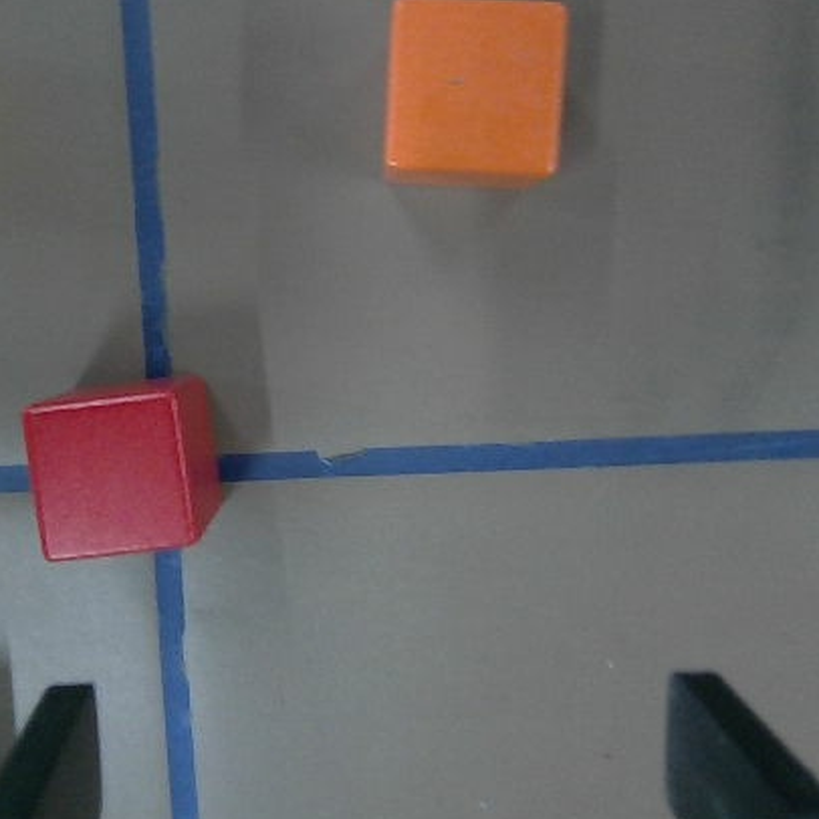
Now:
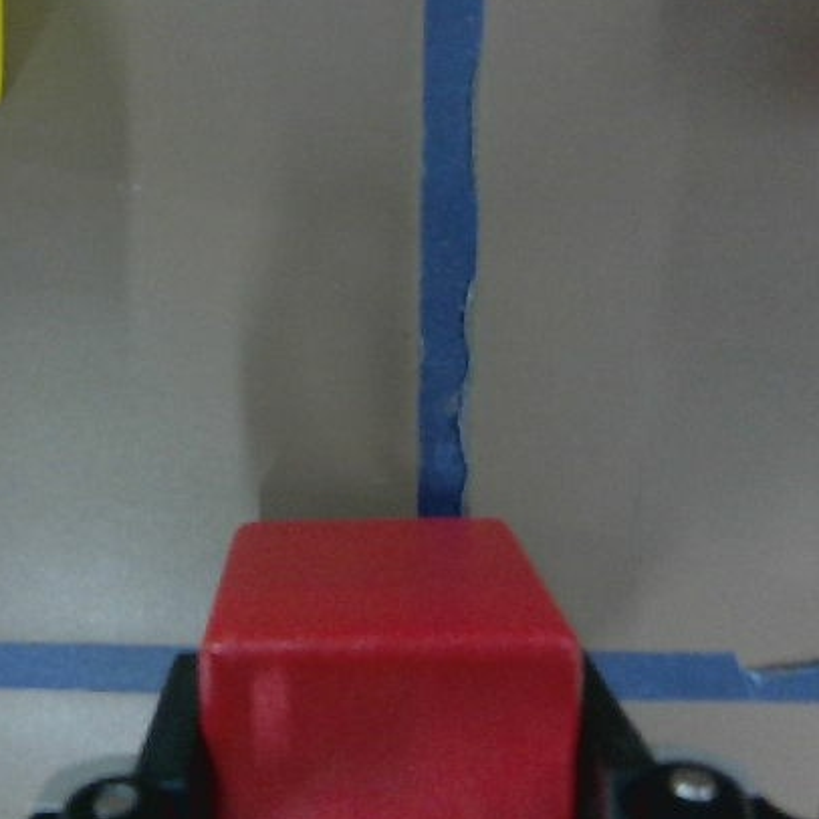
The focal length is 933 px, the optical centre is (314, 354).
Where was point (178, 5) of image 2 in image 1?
[10, 131]
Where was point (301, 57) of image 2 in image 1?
[72, 154]
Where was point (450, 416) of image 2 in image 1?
[158, 330]
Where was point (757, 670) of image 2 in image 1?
[328, 459]
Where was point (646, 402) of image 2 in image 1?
[256, 318]
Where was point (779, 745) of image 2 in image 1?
[344, 500]
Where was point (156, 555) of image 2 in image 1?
[12, 414]
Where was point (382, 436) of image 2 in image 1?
[125, 343]
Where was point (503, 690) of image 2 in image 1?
[137, 424]
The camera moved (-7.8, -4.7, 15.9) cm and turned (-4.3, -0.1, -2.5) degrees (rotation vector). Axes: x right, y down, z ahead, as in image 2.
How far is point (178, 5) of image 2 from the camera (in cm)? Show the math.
Match in image 1: (10, 131)
Lens distortion: small
Without the rotation = (10, 131) rotated by (4.3, 0.1, 2.5) degrees = (17, 42)
Parallax in x = 17 - 178 = -161 px
Pixels from centre = 17 - 314 = -297 px
Depth = (focal length * move right - pixels from centre * move ahead) / parallax = (933 * (-7.8) - (-297) * 15.9) / (-161) = (-7277.4 - (-4722.3)) / (-161) = -2555.1 / (-161) = 15.9 cm
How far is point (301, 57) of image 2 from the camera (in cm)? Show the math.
Match in image 1: (72, 154)
Lens distortion: small
Without the rotation = (72, 154) rotated by (4.3, 0.1, 2.5) degrees = (80, 69)
Parallax in x = 80 - 301 = -221 px
Pixels from centre = 80 - 314 = -234 px
Depth = (focal length * move right - pixels from centre * move ahead) / parallax = (933 * (-7.8) - (-234) * 15.9) / (-221) = (-7277.4 - (-3720.6)) / (-221) = -3556.8 / (-221) = 16.1 cm
